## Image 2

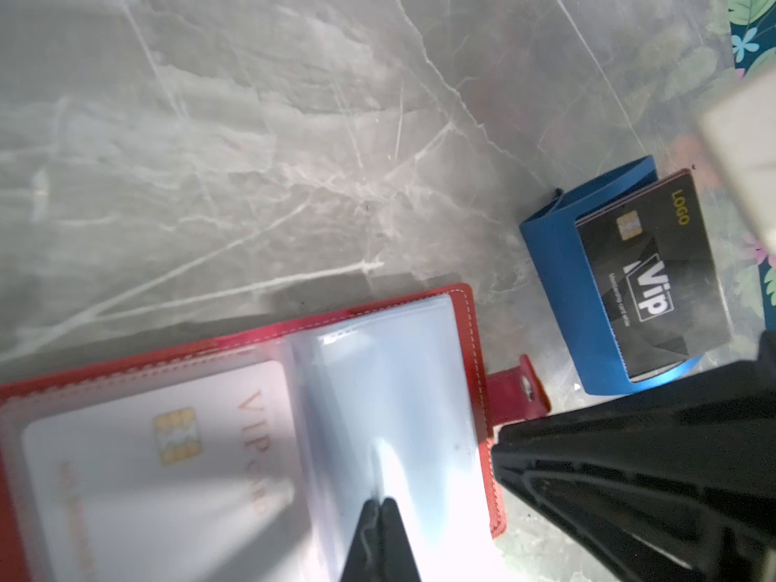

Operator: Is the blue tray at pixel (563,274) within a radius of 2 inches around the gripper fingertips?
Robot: No.
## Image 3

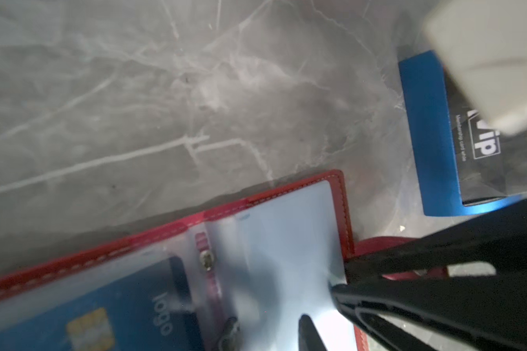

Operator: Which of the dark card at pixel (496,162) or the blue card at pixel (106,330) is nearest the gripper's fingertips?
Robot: blue card
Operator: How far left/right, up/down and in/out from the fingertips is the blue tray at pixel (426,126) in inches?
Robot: right by 4.0; up by 1.4; forward by 4.4
